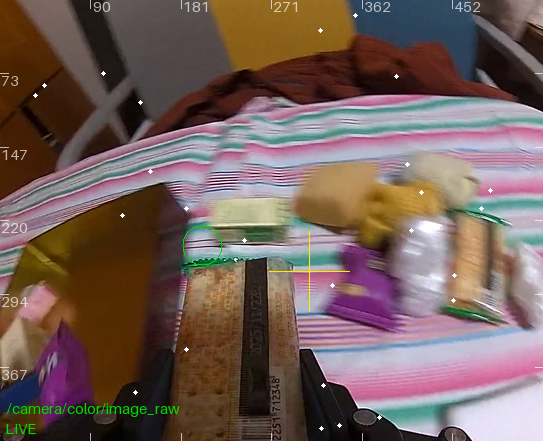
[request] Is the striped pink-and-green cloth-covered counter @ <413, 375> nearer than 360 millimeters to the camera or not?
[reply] yes
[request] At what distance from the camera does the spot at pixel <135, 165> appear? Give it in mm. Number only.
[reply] 485
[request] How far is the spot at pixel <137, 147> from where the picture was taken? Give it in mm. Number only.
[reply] 529
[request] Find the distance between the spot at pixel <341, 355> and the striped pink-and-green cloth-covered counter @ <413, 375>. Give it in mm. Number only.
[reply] 58
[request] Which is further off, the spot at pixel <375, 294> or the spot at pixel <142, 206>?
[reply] spot at pixel <142, 206>
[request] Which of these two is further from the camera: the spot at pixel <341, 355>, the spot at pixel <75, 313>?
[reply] spot at pixel <75, 313>
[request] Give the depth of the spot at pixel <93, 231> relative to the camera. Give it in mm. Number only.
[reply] 371
